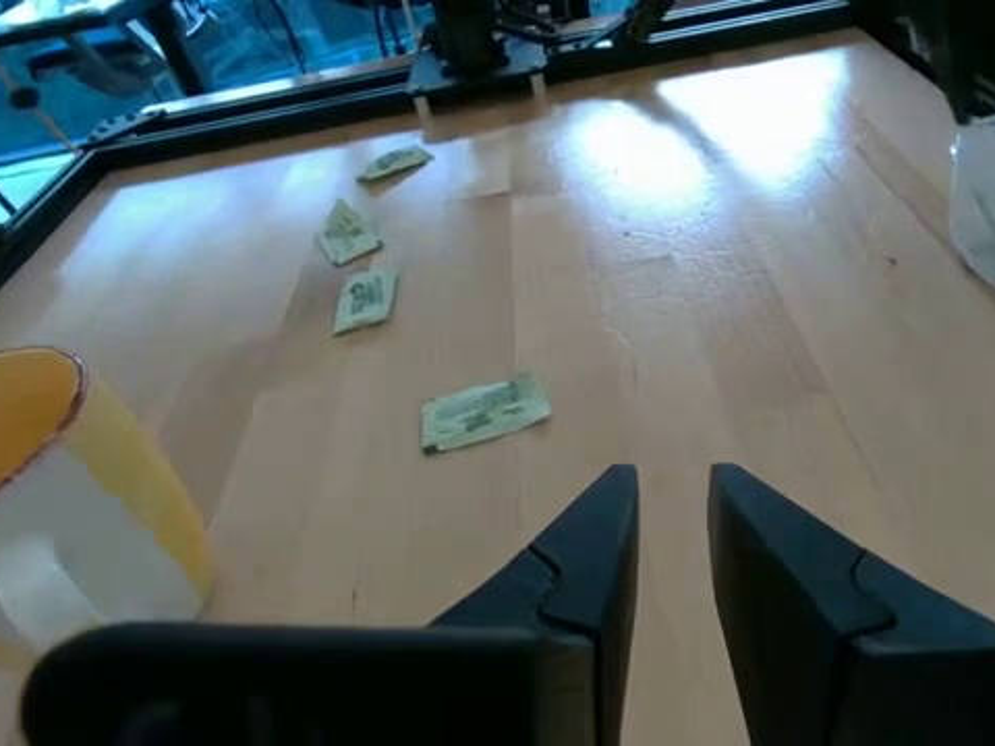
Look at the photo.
**Question:** How much does the pale green packet at [498, 407] measure along its longest side?
**Answer:** 59 mm

